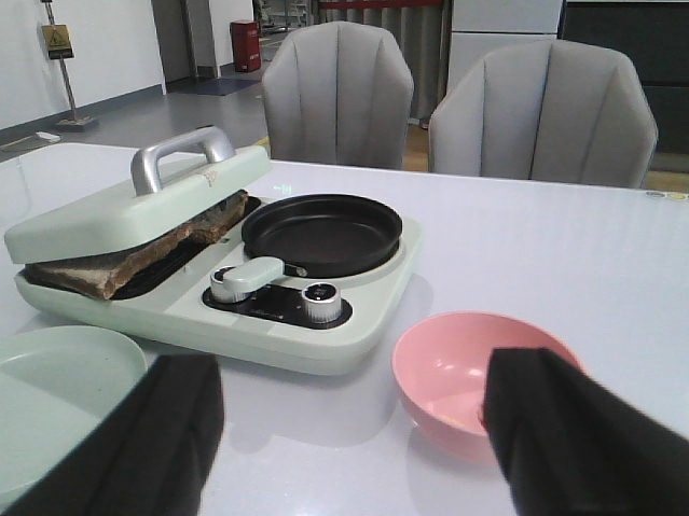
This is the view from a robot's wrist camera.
> Find the distance between point [523, 263] and the camera. In mm, please. A rough figure will do.
625 mm
> Find the distance between point [657, 347] and the camera. In mm, please. A rough figure will do.
485 mm
> Find the distance between point [372, 395] and the camera. In mm, please. A rough figure will do.
434 mm
> Find the distance between point [525, 222] and the camera. In mm, please. A rough figure will do.
726 mm
> Find the distance between point [601, 413] and the camera. In mm, please. A rough figure will do.
77 mm
> Find the distance between point [443, 159] and the camera. In mm, please. A rough figure will do.
1252 mm
> How far is point [501, 356] from where the picture was taken? In mm, please. A rough figure will do.
100 mm
